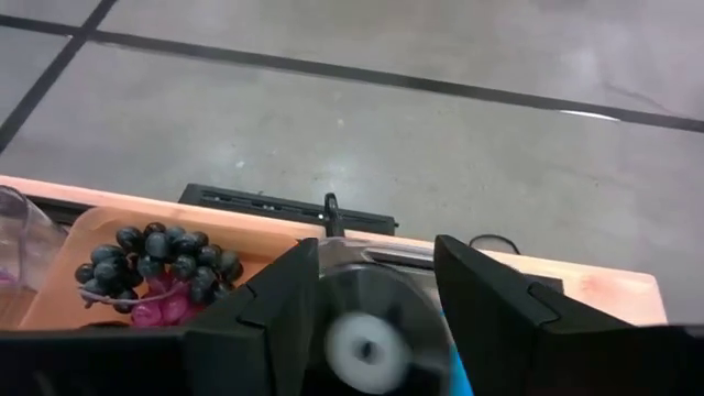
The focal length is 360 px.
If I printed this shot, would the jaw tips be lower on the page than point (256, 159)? yes
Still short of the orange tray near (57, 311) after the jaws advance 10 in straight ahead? no
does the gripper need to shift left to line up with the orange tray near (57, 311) yes
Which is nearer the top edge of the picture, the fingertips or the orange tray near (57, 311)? the fingertips
